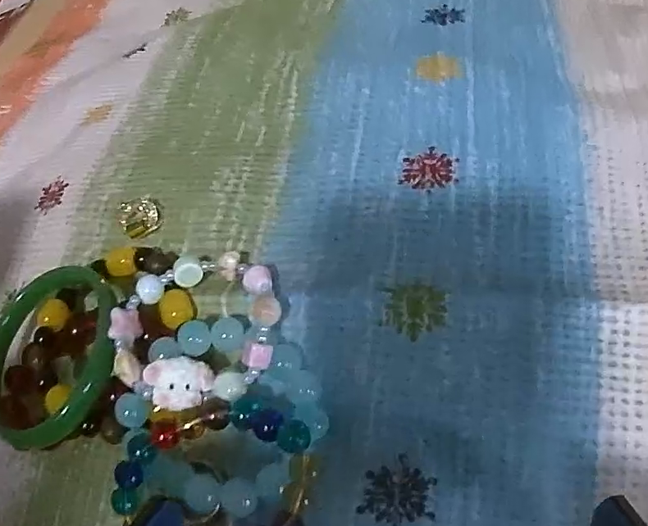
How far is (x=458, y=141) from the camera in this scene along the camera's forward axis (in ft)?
0.623

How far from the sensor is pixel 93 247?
0.691 feet

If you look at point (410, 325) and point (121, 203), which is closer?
point (410, 325)

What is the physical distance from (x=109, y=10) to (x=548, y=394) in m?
0.423

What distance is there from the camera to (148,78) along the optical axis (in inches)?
10.76

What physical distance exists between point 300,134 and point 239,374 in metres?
0.108

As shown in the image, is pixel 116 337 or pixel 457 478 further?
pixel 116 337

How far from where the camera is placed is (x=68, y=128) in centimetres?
27.0

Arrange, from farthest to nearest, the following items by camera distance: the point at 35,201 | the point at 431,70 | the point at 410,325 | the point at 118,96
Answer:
1. the point at 118,96
2. the point at 35,201
3. the point at 431,70
4. the point at 410,325

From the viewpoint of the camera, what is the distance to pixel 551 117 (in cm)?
18.6

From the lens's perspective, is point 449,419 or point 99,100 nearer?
point 449,419

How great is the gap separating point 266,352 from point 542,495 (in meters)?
0.093

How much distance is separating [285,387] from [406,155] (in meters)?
0.100

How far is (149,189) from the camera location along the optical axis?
21.9 centimetres

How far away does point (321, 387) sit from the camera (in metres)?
0.152

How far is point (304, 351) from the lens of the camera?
159mm

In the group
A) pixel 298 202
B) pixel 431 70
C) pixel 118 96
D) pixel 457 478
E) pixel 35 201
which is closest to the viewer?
pixel 457 478

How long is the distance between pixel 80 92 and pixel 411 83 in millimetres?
213

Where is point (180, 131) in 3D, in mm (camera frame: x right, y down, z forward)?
(-70, -66, 236)

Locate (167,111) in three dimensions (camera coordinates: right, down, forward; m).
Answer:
(-0.082, -0.081, 0.249)

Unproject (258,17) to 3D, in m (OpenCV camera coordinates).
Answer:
(-0.043, -0.151, 0.281)

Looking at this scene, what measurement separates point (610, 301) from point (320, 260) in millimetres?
98

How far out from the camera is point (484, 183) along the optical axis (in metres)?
0.177
